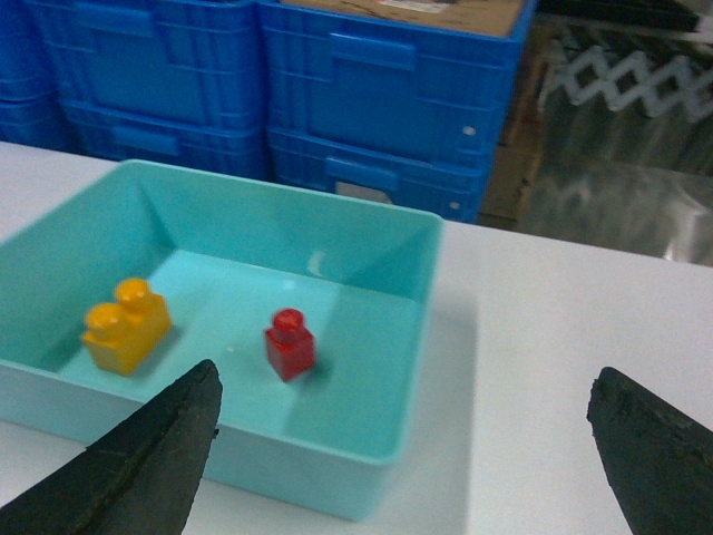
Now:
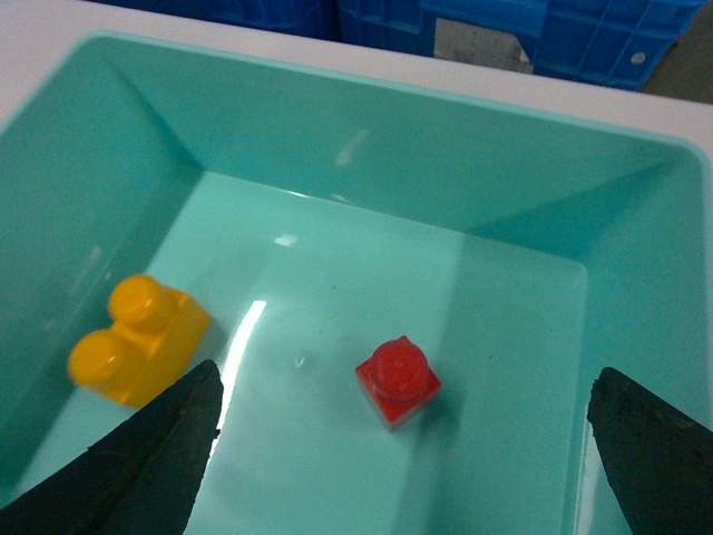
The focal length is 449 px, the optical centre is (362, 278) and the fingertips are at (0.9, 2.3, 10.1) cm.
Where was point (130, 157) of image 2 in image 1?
[133, 233]
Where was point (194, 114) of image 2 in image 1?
[178, 209]
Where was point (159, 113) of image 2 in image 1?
[156, 208]
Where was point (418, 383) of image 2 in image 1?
[299, 331]
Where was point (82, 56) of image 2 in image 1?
[121, 170]
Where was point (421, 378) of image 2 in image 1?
[301, 328]
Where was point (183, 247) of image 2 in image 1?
[156, 289]
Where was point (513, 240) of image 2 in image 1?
[370, 287]
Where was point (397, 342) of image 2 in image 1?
[288, 310]
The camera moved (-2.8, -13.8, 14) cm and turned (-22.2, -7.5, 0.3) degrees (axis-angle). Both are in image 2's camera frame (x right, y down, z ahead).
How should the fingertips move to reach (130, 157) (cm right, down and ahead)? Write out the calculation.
In image 1: (133, 233)
Lens distortion: small
Without the rotation = (133, 233) rotated by (22.2, 7.5, -0.3) degrees = (180, 50)
Disparity in y = 50 − 157 = -107 px
Pixels from centre = 50 − 278 = -228 px
Depth = (focal length × move down − pixels from centre × move ahead) ÷ disparity = (449 × (-13.8) − (-228) × 14) ÷ (-107) = (-6196.2 − (-3192)) ÷ (-107) = -3004.2 ÷ (-107) = 28.1 cm
Right of the camera = (x − centre x) × depth ÷ focal length = (130 − 362) × 28.1 ÷ 449 = -14.5 cm
Down from the camera = (y − centre y) × depth ÷ focal length = (157 − 278) × 28.1 ÷ 449 = -7.6 cm
From the fingertips = (right, down, depth) − fingertips = (-14.5, -7.6, 28.1) − (0.9, 2.3, 10.1) = (-15.4, -9.9, 18.0) cm
Is that point where the fingertips would close? no
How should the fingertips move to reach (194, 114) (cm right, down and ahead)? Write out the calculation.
In image 1: (178, 209)
Lens distortion: small
Without the rotation = (178, 209) rotated by (22.2, 7.5, -0.3) degrees = (222, 18)
Disparity in y = 18 − 114 = -96 px
Pixels from centre = 18 − 278 = -260 px
Depth = (focal length × move down − pixels from centre × move ahead) ÷ disparity = (449 × (-13.8) − (-260) × 14) ÷ (-96) = (-6196.2 − (-3640)) ÷ (-96) = -2556.2 ÷ (-96) = 26.6 cm
Right of the camera = (x − centre x) × depth ÷ focal length = (194 − 362) × 26.6 ÷ 449 = -10.0 cm
Down from the camera = (y − centre y) × depth ÷ focal length = (114 − 278) × 26.6 ÷ 449 = -9.7 cm
From the fingertips = (right, down, depth) − fingertips = (-10.0, -9.7, 26.6) − (0.9, 2.3, 10.1) = (-10.9, -12.0, 16.5) cm
Is that point where the fingertips would close? no
